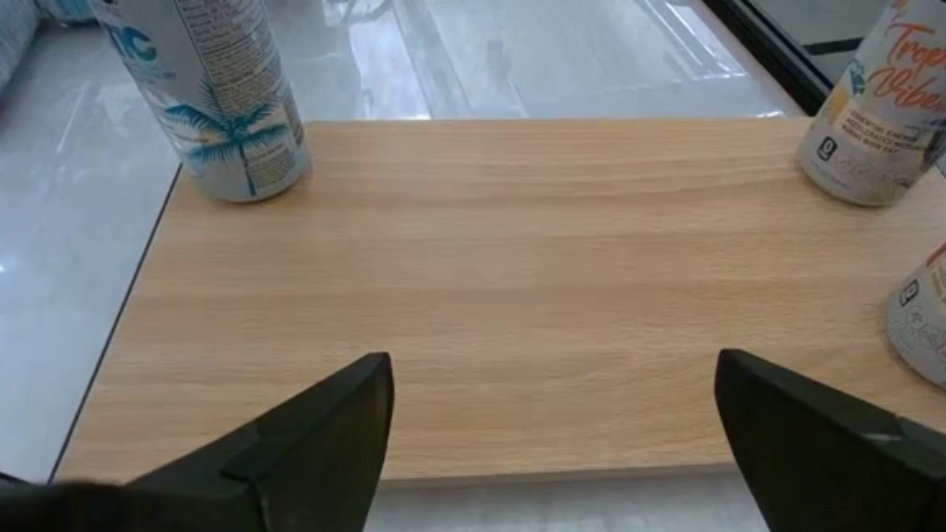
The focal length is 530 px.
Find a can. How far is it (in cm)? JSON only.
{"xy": [194, 46], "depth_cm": 18.8}
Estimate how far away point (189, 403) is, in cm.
20.5
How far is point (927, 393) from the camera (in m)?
0.221
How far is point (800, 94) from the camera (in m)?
0.391
